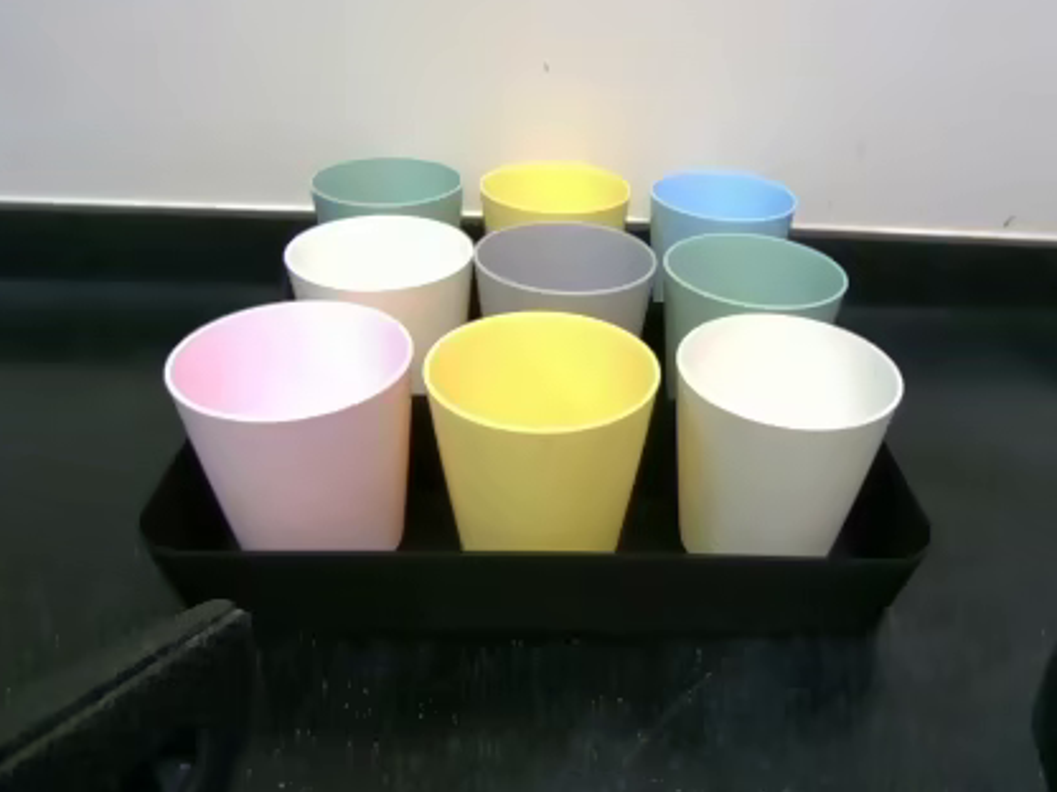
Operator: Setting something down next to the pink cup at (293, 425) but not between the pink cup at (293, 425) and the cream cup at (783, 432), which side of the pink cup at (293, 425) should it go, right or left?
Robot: left
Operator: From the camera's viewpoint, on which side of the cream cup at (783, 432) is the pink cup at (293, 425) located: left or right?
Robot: left
